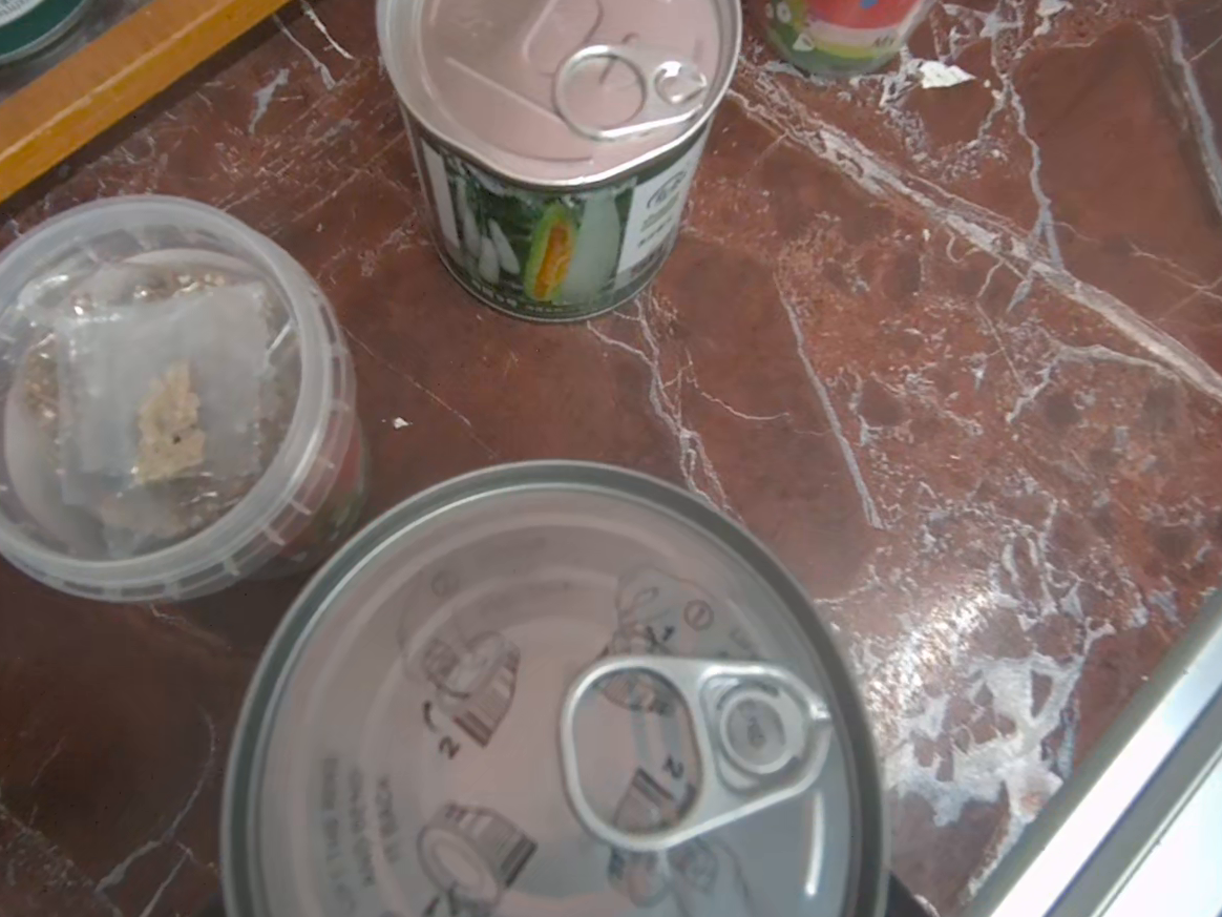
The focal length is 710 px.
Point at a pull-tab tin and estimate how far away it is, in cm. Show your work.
Position in the image: (551, 801)
Edge pixels: (225, 786), (877, 786)
Apparent size = 877 - 225 = 652 px
True size ≈ 7.5 cm
Depth = focal length · true size / apparent size = 710 · 7.5 / 652 = 8.2 cm
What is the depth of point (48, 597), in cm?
17.9
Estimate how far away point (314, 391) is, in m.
0.12
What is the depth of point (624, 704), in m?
0.09
